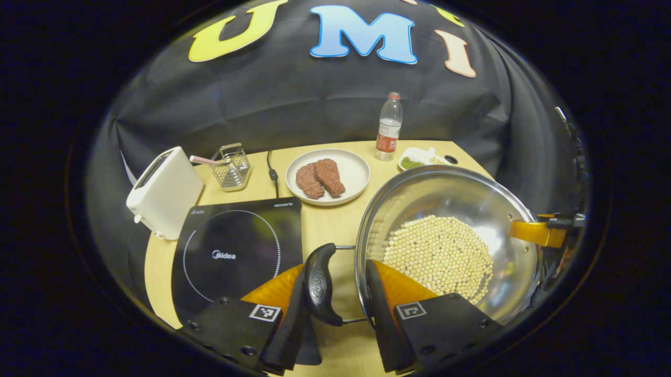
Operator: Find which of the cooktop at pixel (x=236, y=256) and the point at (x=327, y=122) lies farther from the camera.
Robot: The point at (x=327, y=122) lies farther out.
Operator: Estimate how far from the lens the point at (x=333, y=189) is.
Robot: Approximately 38.3 centimetres.
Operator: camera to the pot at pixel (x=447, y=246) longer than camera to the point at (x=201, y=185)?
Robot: no
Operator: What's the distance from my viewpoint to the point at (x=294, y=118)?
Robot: 50.5 centimetres, roughly.
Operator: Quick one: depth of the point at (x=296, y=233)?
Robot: About 26.8 centimetres.
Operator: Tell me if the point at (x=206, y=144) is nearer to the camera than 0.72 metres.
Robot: yes
